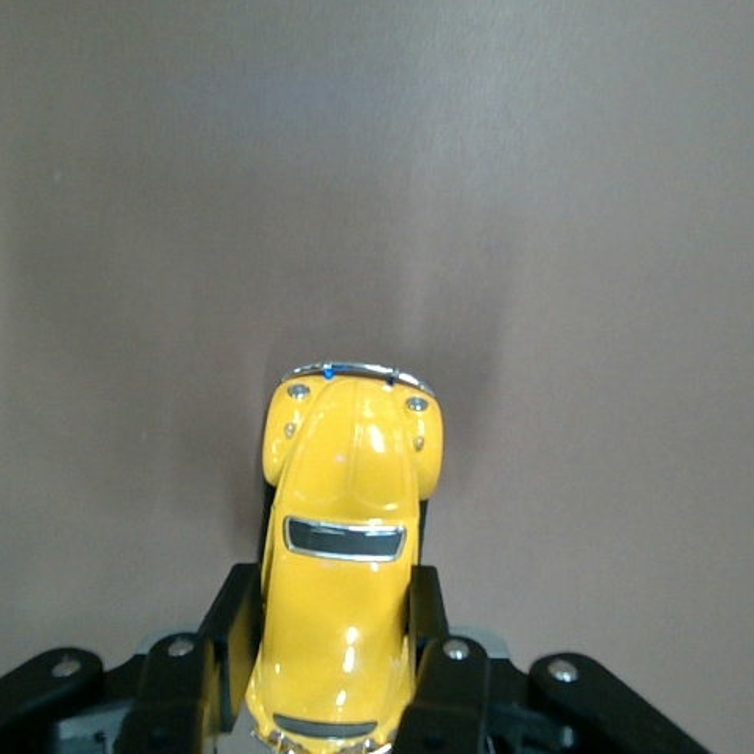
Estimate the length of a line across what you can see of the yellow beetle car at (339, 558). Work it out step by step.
Physical size ≈ 3.5 cm
Endpoints: (262, 553), (414, 563)
Size in pixels = √((414 − 262)² + (563 − 553)²) = 152 px
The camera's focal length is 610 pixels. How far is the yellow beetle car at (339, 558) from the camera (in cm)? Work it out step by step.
Distance = focal length × physical size ÷ size in pixels = 610 × 3.5 ÷ 152 = 14.0 cm
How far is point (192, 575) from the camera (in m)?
0.17
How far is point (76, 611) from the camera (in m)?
0.17
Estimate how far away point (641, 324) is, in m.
0.17
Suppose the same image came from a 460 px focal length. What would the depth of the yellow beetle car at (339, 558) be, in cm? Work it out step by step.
Distance = focal length × physical size ÷ size in pixels = 460 × 3.5 ÷ 152 = 10.6 cm
